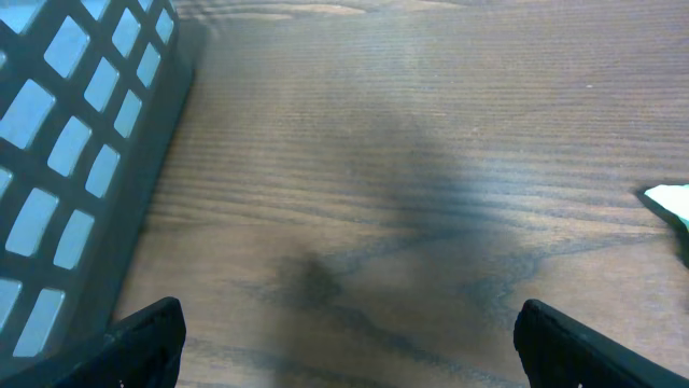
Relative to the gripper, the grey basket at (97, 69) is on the left.
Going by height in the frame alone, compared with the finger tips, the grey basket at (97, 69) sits higher.
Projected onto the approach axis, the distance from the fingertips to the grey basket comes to 0.10 m.
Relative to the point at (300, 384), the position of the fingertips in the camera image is higher.
